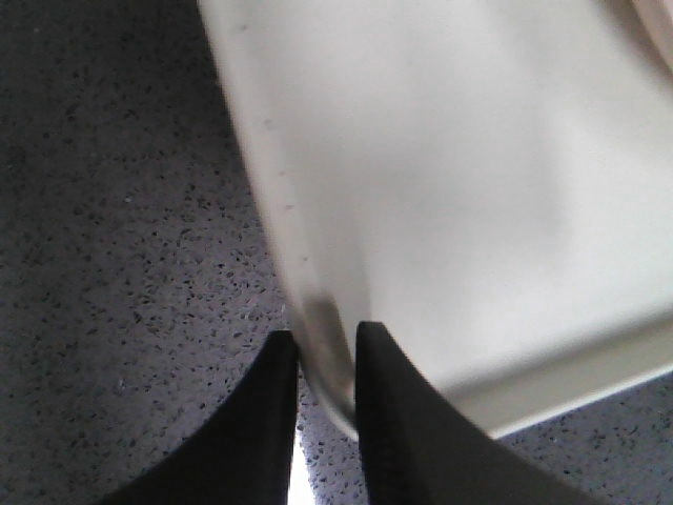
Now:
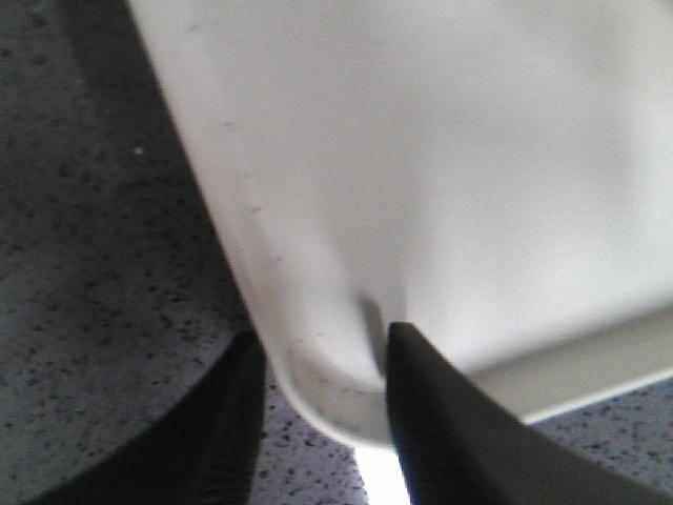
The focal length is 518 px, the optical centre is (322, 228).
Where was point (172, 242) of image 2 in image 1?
[146, 260]
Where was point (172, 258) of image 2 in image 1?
[145, 271]
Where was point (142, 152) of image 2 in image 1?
[131, 200]
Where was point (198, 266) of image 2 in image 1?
[162, 278]
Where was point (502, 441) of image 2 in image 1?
on the gripper
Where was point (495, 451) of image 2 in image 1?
on the gripper
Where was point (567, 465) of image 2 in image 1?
on the gripper
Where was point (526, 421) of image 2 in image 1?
on the gripper
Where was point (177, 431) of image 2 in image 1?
on the gripper
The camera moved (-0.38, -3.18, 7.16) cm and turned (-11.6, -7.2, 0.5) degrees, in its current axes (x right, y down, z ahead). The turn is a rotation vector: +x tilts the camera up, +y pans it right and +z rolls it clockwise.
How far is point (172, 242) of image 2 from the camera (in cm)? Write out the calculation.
Match in image 1: (146, 260)
Lens distortion: small
Corrected for the turn = (146, 260) rotated by (11.6, 7.2, -0.5) degrees = (215, 156)
Shift in y = 156 - 242 = -86 px
Pixels from centre = 156 - 228 = -72 px
Depth = (focal length * move down - pixels from centre * move ahead) / shift = (518 * (-3.18) - (-72) * 7.16) / (-86) = (-1647.24 - (-515.52)) / (-86) = -1131.72 / (-86) = 13.2 cm
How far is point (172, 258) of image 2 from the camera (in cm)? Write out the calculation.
Match in image 1: (145, 271)
Lens distortion: small
Corrected for the turn = (145, 271) rotated by (11.6, 7.2, -0.5) degrees = (215, 167)
Shift in y = 167 - 258 = -91 px
Pixels from centre = 167 - 228 = -61 px
Depth = (focal length * move down - pixels from centre * move ahead) / shift = (518 * (-3.18) - (-61) * 7.16) / (-91) = (-1647.24 - (-436.76)) / (-91) = -1210.48 / (-91) = 13.3 cm
